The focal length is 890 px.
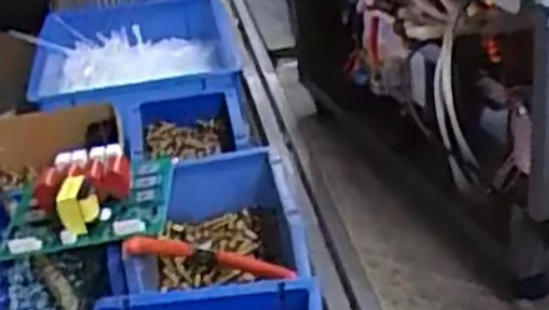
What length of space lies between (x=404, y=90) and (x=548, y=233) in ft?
0.856

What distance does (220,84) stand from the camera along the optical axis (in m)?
0.882

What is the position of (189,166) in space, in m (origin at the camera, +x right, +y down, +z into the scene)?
(-0.070, 0.010, 0.746)

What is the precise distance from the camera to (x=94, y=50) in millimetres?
1096

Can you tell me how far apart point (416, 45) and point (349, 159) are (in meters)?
0.189

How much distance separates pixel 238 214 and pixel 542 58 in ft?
0.931

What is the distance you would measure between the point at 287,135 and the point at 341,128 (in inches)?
2.79

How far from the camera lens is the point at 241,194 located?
748mm

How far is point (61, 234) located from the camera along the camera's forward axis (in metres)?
0.625

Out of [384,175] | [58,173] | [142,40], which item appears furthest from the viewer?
[142,40]

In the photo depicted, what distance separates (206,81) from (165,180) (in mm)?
215

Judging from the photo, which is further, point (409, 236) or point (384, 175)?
point (384, 175)

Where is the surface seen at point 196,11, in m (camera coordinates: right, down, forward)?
(-0.095, -0.175, 1.128)

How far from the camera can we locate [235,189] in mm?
749

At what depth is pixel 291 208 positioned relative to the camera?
2.070ft

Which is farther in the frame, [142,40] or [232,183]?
[142,40]

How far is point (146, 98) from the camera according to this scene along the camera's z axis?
2.903ft

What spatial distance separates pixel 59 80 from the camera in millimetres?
1046

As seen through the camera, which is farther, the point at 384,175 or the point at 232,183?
the point at 384,175

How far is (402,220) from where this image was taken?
0.797 m

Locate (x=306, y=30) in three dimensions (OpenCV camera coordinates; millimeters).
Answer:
(50, -191, 1396)

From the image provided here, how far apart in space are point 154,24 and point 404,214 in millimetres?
467

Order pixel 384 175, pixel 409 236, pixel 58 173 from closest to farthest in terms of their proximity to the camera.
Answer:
pixel 58 173 < pixel 409 236 < pixel 384 175
